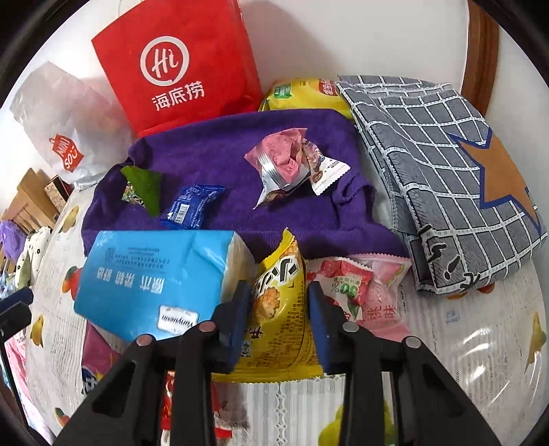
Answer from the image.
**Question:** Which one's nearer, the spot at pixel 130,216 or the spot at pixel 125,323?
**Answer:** spot at pixel 125,323

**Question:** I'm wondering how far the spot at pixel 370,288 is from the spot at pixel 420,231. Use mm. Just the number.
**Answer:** 60

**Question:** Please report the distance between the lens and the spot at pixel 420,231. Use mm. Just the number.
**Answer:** 134

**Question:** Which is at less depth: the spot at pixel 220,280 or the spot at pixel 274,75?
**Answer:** spot at pixel 220,280

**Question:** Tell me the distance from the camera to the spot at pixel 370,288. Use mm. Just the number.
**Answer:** 129

